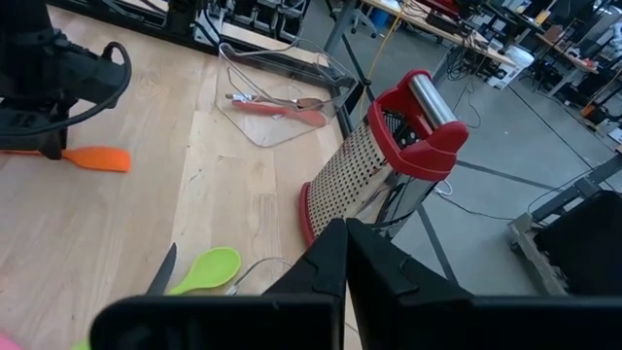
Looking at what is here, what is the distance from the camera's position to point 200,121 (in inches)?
21.14

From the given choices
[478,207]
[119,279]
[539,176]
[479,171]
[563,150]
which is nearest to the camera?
[119,279]

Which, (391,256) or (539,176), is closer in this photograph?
(391,256)

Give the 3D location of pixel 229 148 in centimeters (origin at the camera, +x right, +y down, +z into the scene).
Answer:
(-13.5, -4.7, 52.1)

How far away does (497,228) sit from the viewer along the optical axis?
2342mm

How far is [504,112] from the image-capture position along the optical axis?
446.8 centimetres

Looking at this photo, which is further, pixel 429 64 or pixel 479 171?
pixel 429 64

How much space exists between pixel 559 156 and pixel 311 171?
188.19 inches

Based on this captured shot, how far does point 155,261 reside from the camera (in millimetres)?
353

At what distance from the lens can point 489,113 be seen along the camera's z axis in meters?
4.16

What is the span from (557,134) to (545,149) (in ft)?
3.46

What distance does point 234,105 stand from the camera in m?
0.59

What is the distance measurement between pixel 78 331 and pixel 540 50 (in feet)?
22.27

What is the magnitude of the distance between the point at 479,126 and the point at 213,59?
12.096 feet

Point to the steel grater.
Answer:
(394, 160)

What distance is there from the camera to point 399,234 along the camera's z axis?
74.47 inches

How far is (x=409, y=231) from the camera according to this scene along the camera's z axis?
1948mm

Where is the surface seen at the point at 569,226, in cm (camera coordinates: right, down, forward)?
(163.8, 31.2, 199.3)
